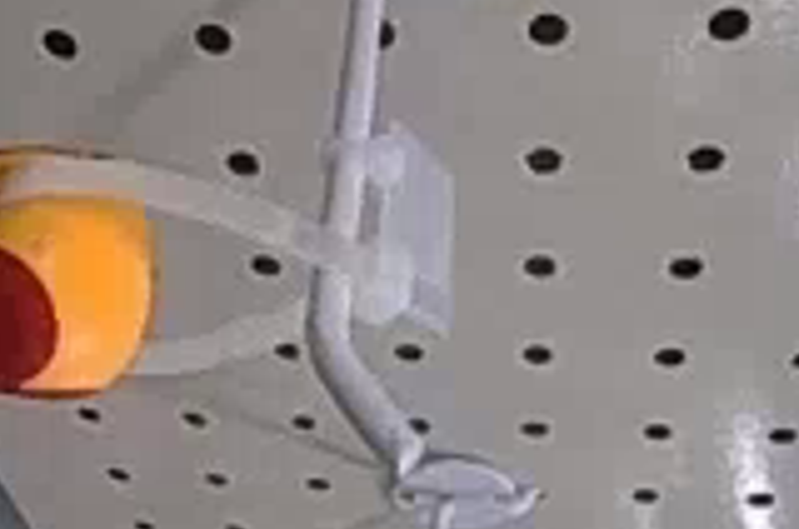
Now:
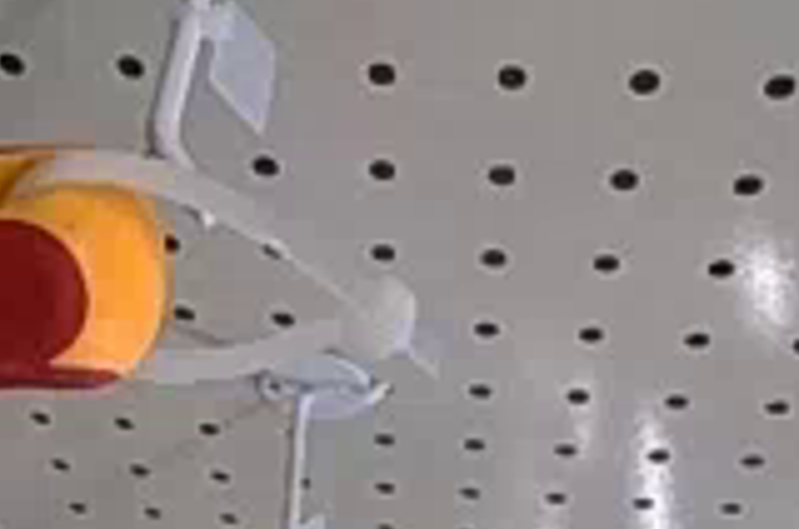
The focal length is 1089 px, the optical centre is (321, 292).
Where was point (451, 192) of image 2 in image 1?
[623, 287]
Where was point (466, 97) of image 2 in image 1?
[649, 183]
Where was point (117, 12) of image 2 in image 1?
[226, 102]
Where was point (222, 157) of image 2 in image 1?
hidden
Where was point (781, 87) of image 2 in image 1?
out of view
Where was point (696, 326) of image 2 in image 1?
out of view
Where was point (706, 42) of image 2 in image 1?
out of view
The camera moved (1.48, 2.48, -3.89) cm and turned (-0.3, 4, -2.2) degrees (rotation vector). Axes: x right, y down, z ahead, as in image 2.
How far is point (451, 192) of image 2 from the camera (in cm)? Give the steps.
Match in image 1: (623, 287)
Lens distortion: small
Without the rotation = (623, 287) rotated by (0.3, -4, 2.2) degrees = (543, 291)
Disparity in y = 291 - 192 = 99 px
Pixels from centre = 291 - 292 = -1 px
Depth = (focal length · move down - pixels from centre · move ahead) / disparity = (1089 · 2.48 - (-1) · (-3.89)) / 99 = (2700.72 - 3.89) / 99 = 2696.83 / 99 = 27.2 cm
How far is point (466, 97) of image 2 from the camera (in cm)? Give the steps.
Match in image 1: (649, 183)
Lens distortion: small
Without the rotation = (649, 183) rotated by (0.3, -4, 2.2) degrees = (572, 190)
Disparity in x = 572 - 466 = 106 px
Pixels from centre = 572 - 321 = 251 px
Depth = (focal length · move right - pixels from centre · move ahead) / disparity = (1089 · 1.48 - 251 · (-3.89)) / 106 = (1611.72 - (-976.39)) / 106 = 2588.11 / 106 = 24.4 cm
